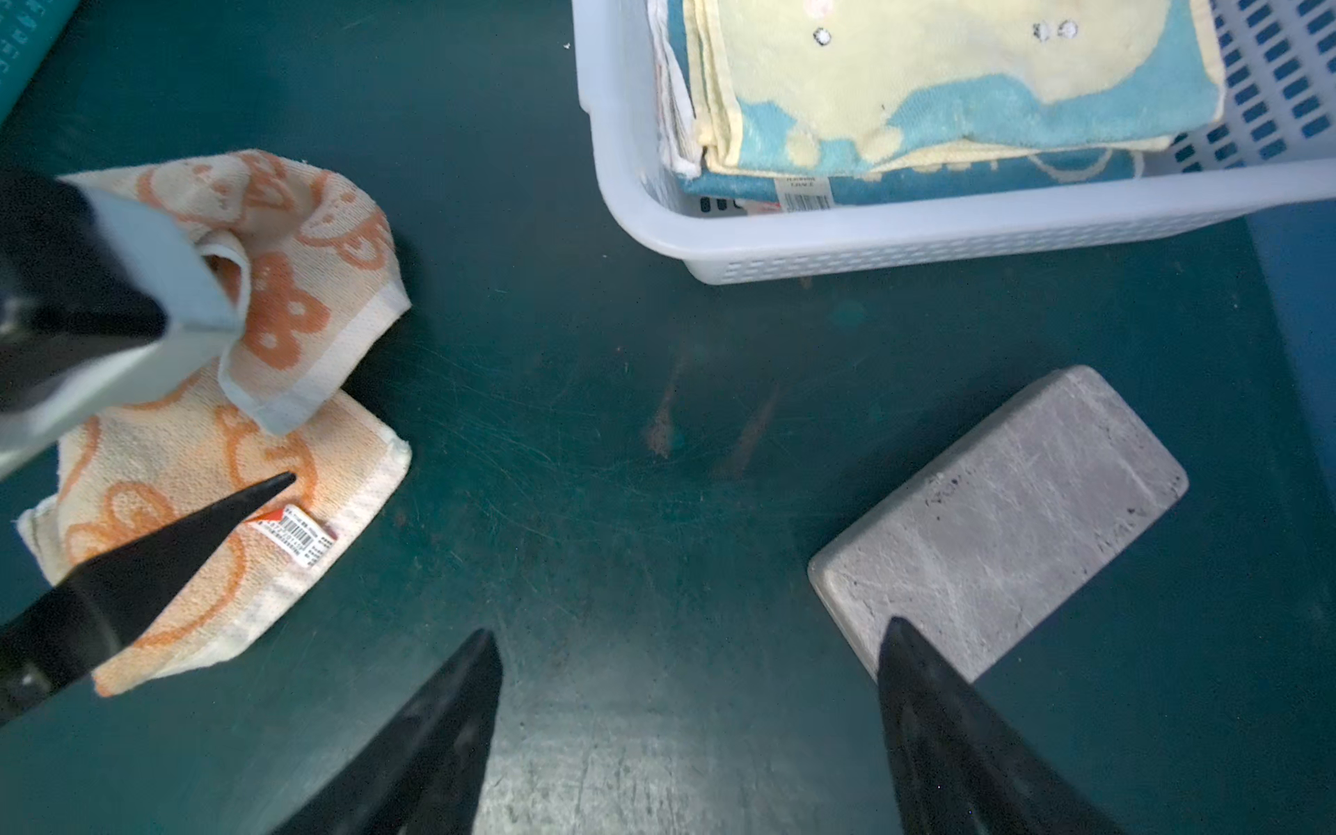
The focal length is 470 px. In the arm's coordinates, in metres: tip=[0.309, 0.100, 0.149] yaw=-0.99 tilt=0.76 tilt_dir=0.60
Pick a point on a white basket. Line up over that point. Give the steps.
White basket: at (940, 232)
Going straight down, the gripper lands at: (669, 584)
Offset right in the image ≈ 0.101 m
Offset up in the image ≈ 0.121 m
Image right, in the arm's axes = (cos(yaw), sin(yaw)) = (cos(-0.99), sin(-0.99)) = (0.549, -0.836)
Image up, in the arm's axes = (-sin(yaw), cos(yaw)) = (0.836, 0.549)
Move = offset right × image right + offset up × image up = 0.101 × (0.549, -0.836) + 0.121 × (0.836, 0.549) = (0.157, -0.018) m
New position = tip + move = (0.309, 0.100) + (0.157, -0.018) = (0.466, 0.082) m
Length of the move = √(0.157² + (-0.018)²) = 0.158 m
Lined up already (within 0.02 m)? 0.158 ≥ 0.02, so no
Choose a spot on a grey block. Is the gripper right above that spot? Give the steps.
Grey block: at (997, 520)
Going straight down, the gripper lands at: (669, 584)
Offset right in the image ≈ 0.140 m
Offset up in the image ≈ 0.026 m
Image right, in the arm's axes = (cos(yaw), sin(yaw)) = (cos(-0.99), sin(-0.99)) = (0.549, -0.836)
Image up, in the arm's axes = (-sin(yaw), cos(yaw)) = (0.836, 0.549)
Move = offset right × image right + offset up × image up = 0.140 × (0.549, -0.836) + 0.026 × (0.836, 0.549) = (0.099, -0.103) m
New position = tip + move = (0.309, 0.100) + (0.099, -0.103) = (0.408, -0.003) m
Length of the move = √(0.099² + (-0.103)²) = 0.143 m
Lined up (within 0.02 m)? 0.143 ≥ 0.02, so no
